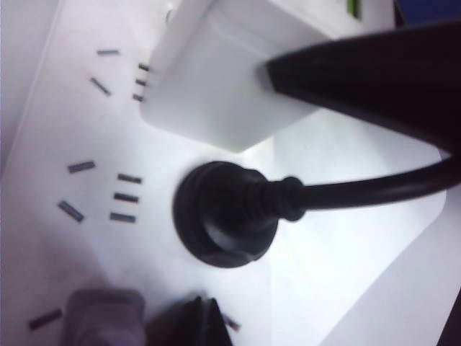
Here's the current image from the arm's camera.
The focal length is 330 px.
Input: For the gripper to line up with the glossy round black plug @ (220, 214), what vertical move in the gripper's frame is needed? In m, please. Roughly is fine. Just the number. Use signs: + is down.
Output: -0.02
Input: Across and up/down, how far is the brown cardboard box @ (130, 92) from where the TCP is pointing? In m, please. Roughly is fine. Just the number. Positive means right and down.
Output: not found
